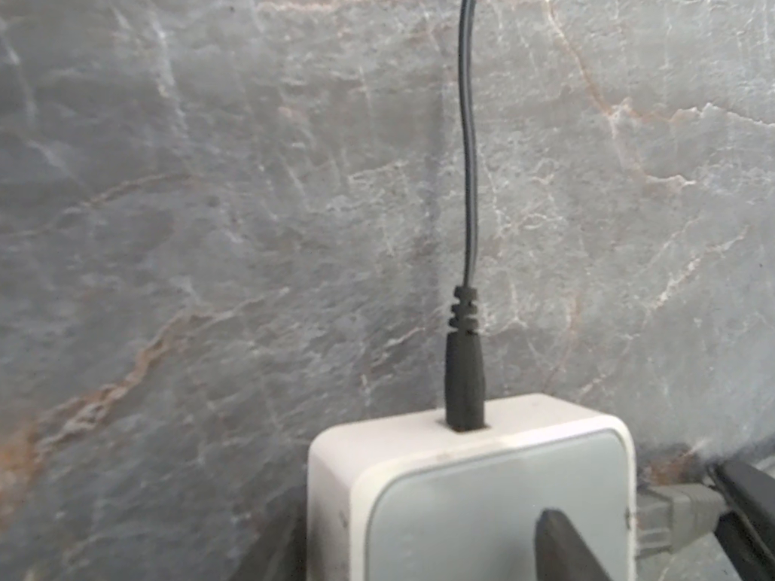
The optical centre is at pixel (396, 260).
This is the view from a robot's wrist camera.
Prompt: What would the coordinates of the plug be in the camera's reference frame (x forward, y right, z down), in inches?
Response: 5.3, 2.8, 2.4

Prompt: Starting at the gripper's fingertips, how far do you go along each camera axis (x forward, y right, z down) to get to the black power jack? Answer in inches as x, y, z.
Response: 0.3, 0.5, -1.1

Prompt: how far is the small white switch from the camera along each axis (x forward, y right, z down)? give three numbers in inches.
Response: 3.5, 0.3, 1.7

